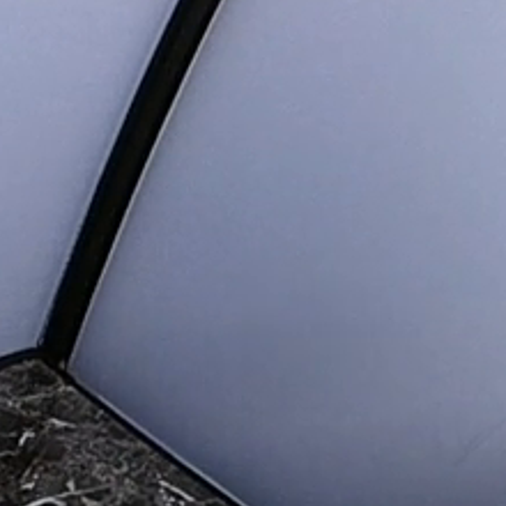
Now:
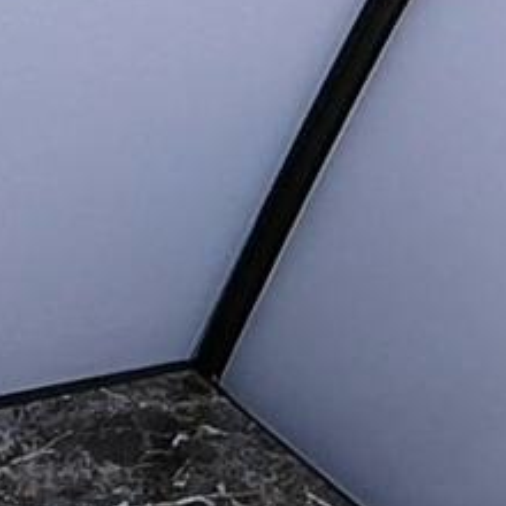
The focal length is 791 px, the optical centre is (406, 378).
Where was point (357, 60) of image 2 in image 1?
[188, 27]
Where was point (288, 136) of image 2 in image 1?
[120, 110]
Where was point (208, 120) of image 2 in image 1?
[32, 103]
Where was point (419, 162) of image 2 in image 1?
[255, 130]
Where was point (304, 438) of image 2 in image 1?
[156, 419]
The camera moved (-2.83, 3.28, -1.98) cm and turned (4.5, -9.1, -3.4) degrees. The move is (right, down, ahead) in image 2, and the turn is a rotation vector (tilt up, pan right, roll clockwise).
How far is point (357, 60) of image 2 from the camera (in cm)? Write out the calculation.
Match in image 1: (188, 27)
Lens distortion: too large to triangulate
Depth by eye ≈ 79.7 cm
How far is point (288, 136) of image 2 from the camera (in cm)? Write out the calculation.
Match in image 1: (120, 110)
Lens distortion: too large to triangulate
Depth by eye ≈ 82.2 cm
